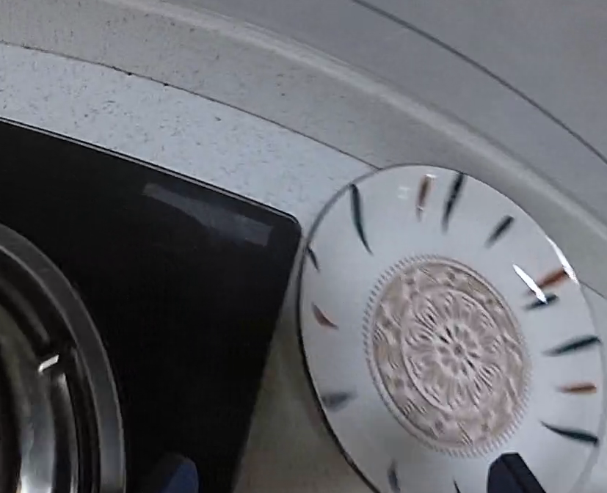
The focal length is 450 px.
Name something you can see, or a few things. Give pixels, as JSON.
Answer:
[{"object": "black glass hob", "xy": [205, 297]}]

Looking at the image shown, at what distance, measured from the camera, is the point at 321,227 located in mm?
201

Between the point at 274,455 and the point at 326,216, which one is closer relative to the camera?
the point at 274,455

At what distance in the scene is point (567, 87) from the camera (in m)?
0.190

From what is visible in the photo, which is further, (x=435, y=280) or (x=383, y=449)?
(x=435, y=280)

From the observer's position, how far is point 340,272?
0.683ft

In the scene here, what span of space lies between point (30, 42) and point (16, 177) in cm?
10.2

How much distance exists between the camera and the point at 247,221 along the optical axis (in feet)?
0.664

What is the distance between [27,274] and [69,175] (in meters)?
0.054

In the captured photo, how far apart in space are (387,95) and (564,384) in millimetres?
192

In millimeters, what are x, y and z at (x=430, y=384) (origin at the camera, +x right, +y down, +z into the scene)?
(60, 64, 199)

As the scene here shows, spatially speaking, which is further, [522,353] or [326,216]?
[522,353]

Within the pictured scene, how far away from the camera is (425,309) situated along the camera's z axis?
0.217 m

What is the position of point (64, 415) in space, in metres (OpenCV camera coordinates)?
(-0.083, 0.053, 0.130)

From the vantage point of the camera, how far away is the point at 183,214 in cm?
19.3

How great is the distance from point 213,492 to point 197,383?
4.1 cm

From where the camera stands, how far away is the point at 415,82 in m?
0.218

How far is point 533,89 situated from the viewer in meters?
0.199
